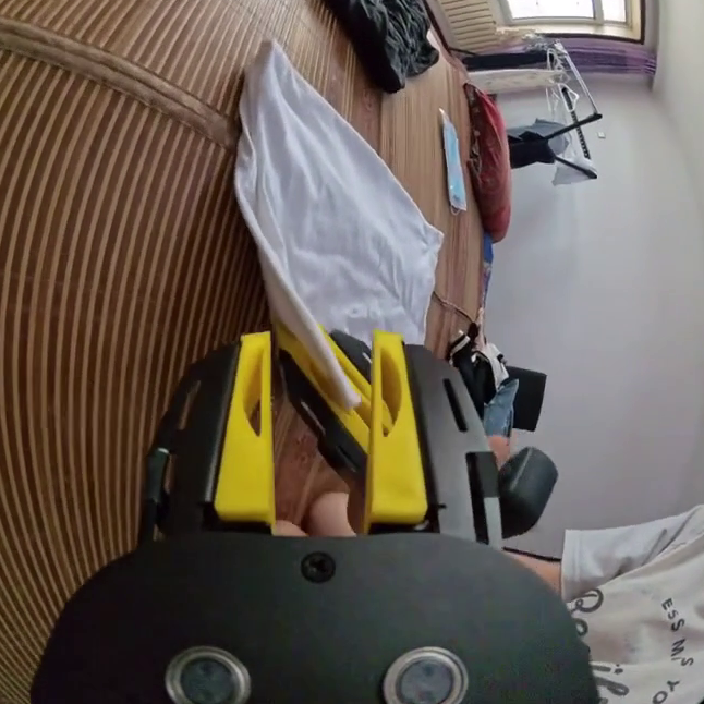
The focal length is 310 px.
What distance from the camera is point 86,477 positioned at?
0.195m

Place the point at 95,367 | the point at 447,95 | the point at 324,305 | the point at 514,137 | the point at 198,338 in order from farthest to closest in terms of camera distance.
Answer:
the point at 514,137 → the point at 447,95 → the point at 324,305 → the point at 198,338 → the point at 95,367

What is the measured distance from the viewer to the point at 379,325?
1.882ft

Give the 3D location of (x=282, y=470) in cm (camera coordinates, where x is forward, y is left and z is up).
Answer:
(46.4, 10.7, -19.1)

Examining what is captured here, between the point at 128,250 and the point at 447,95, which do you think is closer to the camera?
the point at 128,250

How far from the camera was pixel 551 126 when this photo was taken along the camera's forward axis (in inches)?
86.95

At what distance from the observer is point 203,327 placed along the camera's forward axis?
0.925 feet

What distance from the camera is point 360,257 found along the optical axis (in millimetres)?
474

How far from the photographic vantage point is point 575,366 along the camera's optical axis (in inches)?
117.27

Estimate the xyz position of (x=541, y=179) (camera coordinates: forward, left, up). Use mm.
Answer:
(3085, -2434, 2085)

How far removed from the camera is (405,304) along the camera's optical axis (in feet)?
2.122

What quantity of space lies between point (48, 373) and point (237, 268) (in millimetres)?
210

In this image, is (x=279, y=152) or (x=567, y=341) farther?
(x=567, y=341)

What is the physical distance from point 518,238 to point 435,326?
10.540 ft

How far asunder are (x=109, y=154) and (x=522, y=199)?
13.784ft

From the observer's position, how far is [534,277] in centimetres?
318.4

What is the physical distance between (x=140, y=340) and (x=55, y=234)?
117mm

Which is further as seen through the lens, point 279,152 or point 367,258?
point 367,258

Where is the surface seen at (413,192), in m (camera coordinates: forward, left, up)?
(0.673, -0.156, 0.380)

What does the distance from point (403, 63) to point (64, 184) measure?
67.0 centimetres

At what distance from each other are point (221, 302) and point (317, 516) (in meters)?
0.491

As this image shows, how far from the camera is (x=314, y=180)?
34.8 cm

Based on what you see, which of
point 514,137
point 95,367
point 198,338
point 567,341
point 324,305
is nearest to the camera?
point 95,367
